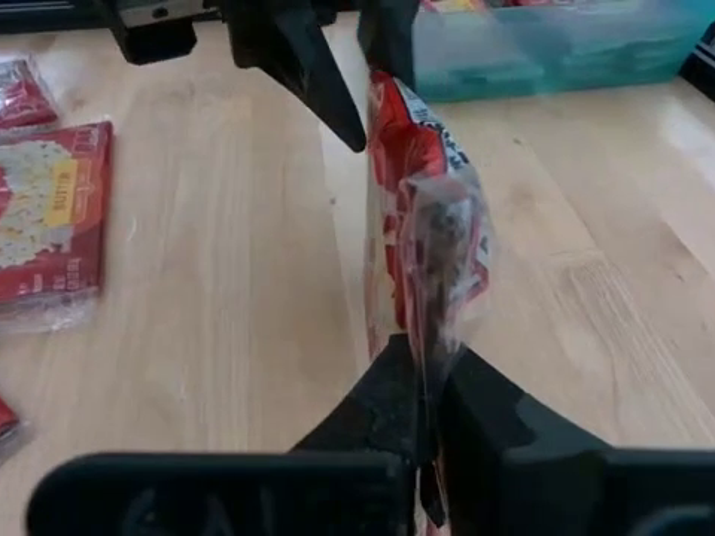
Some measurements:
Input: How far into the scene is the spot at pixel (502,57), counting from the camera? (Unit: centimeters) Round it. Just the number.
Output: 33
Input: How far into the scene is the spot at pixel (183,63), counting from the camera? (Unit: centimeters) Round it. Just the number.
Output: 42
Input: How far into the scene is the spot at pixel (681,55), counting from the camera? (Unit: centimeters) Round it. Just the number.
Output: 36
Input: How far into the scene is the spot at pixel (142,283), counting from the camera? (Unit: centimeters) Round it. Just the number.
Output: 25
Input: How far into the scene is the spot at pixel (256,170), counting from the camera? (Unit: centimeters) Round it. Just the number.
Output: 31
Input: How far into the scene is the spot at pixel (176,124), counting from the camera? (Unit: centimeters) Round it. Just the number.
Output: 35
